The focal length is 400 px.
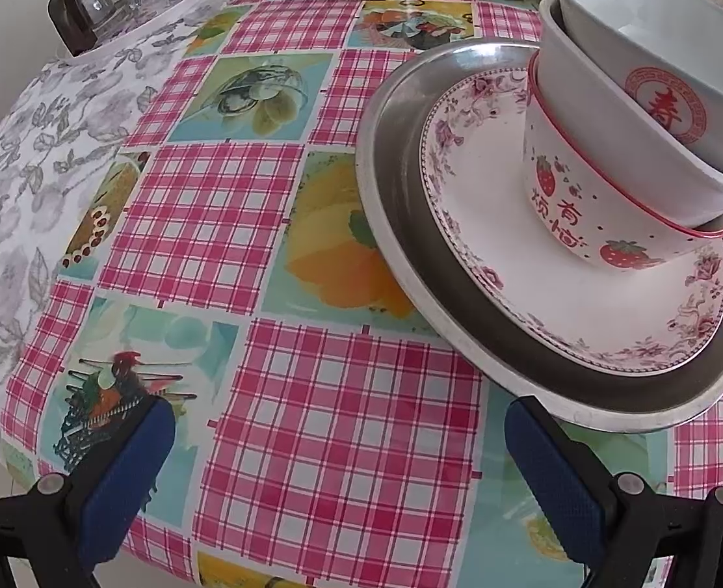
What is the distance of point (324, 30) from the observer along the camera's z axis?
1.050ft

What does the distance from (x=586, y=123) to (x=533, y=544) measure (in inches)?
7.10

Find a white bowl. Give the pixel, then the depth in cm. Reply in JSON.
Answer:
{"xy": [599, 125], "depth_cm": 10.5}

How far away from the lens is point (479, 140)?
199 mm

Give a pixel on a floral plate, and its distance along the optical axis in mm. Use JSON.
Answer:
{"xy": [476, 242], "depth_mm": 171}

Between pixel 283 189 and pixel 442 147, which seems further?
pixel 283 189

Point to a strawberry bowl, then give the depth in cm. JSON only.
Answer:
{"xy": [567, 203], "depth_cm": 14.2}

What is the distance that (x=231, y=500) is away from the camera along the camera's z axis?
0.168 metres

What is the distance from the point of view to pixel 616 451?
0.544ft

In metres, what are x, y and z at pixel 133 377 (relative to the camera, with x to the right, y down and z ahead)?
(-0.130, 0.049, 0.199)

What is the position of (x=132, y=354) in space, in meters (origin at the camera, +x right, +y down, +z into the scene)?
(-0.134, 0.036, 0.206)

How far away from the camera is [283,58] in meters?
0.309

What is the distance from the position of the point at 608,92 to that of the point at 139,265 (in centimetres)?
26.5

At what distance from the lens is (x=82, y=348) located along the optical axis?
0.209 m

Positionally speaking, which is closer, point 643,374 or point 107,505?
point 107,505

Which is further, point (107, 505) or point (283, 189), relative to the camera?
point (283, 189)

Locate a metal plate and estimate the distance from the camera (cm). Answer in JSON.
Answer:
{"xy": [391, 229], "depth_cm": 14.7}

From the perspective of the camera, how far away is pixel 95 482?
62 mm

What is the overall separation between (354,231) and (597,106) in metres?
0.153

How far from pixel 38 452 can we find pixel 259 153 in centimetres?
25.7

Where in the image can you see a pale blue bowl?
(684, 41)

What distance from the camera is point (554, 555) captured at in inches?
5.76
